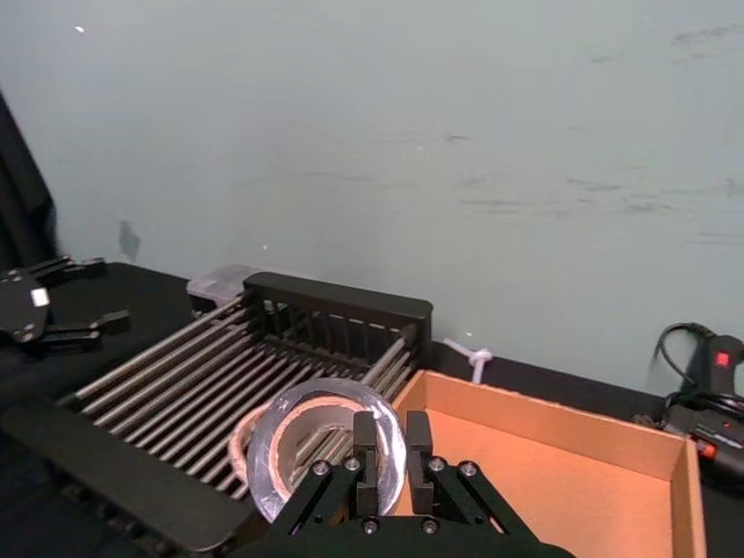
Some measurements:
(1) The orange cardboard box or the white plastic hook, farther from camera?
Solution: white plastic hook
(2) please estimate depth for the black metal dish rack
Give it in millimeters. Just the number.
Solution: 378
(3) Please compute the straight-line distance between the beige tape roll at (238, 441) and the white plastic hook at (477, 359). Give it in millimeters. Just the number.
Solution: 227
